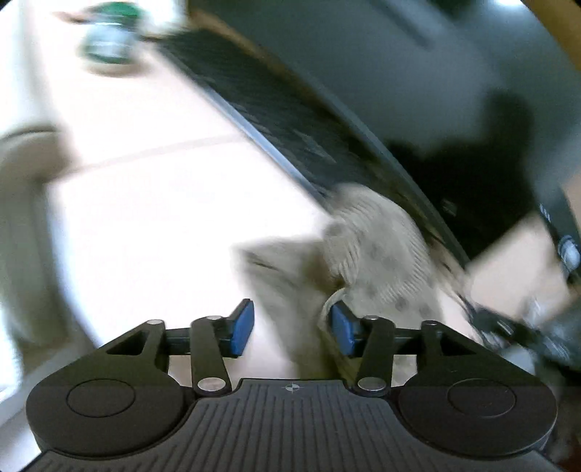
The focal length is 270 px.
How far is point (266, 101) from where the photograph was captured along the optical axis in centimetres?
35.0

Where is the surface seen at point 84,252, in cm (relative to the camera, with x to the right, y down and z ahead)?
(-12.8, 0.6, 13.4)

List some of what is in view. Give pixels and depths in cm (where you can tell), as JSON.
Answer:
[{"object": "spotted beige garment", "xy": [378, 251]}, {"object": "keyboard", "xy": [261, 120], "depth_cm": 33.4}, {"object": "pale worktop", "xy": [153, 218], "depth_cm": 18.3}]

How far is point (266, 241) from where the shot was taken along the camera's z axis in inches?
9.90

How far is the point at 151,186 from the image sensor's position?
7.74 inches

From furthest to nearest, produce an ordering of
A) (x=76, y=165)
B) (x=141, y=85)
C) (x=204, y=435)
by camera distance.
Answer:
(x=141, y=85) → (x=76, y=165) → (x=204, y=435)

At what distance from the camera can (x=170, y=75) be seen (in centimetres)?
30.7

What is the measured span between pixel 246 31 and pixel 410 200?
0.389 m

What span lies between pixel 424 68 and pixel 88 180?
0.422 meters

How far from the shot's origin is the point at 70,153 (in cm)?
15.4

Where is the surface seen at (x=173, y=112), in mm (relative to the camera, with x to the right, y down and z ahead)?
(-135, -149, 266)

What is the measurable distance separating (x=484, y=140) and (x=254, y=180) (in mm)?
332

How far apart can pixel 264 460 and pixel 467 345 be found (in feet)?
0.244

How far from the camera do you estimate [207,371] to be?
6.6 centimetres

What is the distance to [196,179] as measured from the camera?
0.769ft

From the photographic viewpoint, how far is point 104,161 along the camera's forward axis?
175 mm

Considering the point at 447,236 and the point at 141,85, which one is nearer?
the point at 141,85

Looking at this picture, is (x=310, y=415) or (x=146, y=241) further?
(x=146, y=241)
